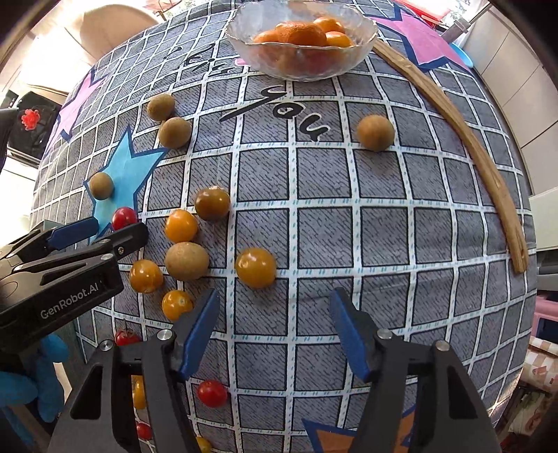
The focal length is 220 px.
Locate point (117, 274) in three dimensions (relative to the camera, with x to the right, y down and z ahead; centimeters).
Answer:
(-7.2, 1.7, 7.9)

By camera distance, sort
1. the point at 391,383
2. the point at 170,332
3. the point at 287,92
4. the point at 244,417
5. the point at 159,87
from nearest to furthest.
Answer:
the point at 391,383 < the point at 170,332 < the point at 244,417 < the point at 287,92 < the point at 159,87

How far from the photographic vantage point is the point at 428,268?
0.115 m

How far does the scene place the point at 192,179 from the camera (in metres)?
0.147

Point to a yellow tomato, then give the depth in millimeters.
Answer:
(255, 267), 117 millimeters

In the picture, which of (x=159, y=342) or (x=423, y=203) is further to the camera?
(x=423, y=203)

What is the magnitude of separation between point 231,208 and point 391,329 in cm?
13.3

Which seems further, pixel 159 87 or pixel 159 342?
pixel 159 87

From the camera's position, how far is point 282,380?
12.1 cm

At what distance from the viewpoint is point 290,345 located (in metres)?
0.124

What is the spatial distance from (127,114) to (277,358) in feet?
0.904

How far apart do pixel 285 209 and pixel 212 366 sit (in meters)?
0.121

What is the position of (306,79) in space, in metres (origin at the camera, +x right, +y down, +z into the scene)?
(0.026, -0.125, 0.134)

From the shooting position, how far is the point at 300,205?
0.134 m

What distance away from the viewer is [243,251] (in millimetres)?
124

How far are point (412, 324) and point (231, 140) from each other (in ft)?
0.601

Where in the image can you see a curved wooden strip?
[477, 153]

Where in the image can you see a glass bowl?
(362,41)

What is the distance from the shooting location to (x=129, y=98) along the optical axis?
0.592ft

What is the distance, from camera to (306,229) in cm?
13.1

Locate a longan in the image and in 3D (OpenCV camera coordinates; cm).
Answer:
(187, 261), at (-5.1, 1.4, 11.9)
